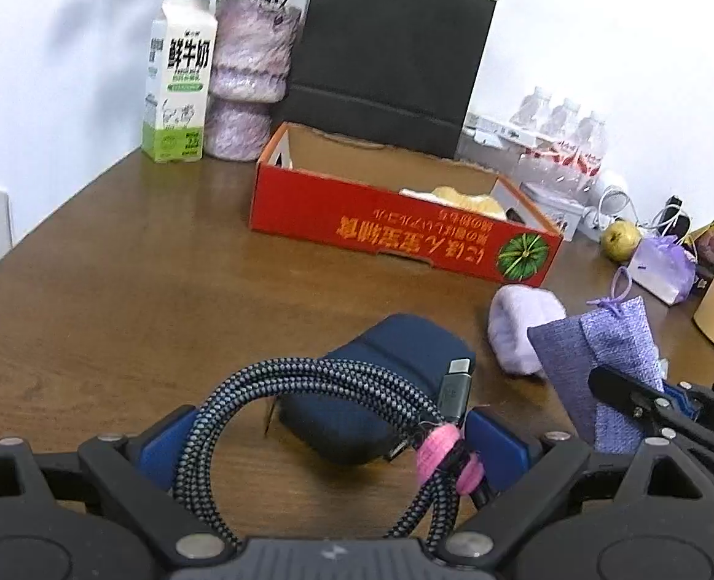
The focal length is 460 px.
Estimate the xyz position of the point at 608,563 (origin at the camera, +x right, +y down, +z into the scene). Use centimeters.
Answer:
(3.6, 3.8, 4.9)

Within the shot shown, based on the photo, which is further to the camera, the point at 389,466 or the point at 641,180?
the point at 641,180

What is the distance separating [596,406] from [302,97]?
1.758 feet

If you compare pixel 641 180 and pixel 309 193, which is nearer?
pixel 309 193

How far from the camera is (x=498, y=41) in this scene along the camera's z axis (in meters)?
0.655

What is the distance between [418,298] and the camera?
40.5cm

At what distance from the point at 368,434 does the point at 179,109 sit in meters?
0.507

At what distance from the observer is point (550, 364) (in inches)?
9.86

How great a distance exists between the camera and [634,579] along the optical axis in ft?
0.146

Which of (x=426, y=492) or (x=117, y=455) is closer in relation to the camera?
(x=117, y=455)

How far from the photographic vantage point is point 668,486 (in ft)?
0.248

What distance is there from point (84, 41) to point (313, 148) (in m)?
0.465

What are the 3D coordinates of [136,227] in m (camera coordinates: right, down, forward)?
(-0.209, -0.060, 0.396)

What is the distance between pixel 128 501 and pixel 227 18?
0.615m

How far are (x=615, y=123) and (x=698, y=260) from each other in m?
0.359

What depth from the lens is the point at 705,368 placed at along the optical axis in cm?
44.1

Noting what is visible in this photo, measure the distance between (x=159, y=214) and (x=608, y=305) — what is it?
40.6 centimetres

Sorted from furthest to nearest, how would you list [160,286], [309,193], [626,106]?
1. [626,106]
2. [309,193]
3. [160,286]

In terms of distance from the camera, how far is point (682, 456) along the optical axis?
77mm

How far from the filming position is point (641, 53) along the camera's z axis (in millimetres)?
652

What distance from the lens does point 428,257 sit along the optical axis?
0.461m

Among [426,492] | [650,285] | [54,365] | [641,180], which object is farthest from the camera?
[641,180]

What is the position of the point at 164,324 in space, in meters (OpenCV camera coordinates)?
(-0.131, 0.023, 0.291)
